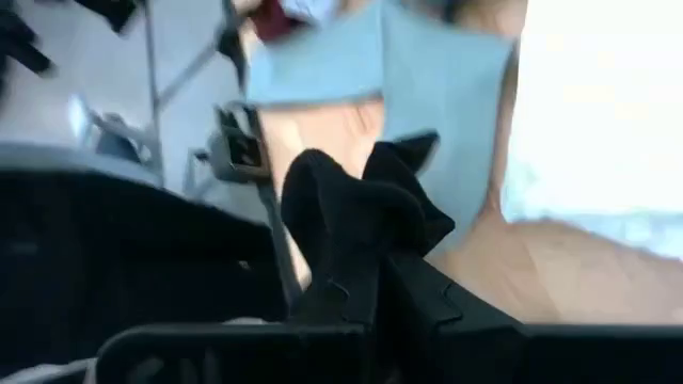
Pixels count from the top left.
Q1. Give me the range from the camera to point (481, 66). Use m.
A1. 0.238 m or so.

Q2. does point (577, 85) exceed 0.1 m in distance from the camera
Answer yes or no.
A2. Yes.

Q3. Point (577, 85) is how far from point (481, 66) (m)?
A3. Straight line: 0.087 m.

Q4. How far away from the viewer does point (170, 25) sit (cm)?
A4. Roughly 254.9 cm from the viewpoint.

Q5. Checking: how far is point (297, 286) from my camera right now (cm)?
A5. Around 32.4 cm.

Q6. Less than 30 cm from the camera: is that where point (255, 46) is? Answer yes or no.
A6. No.

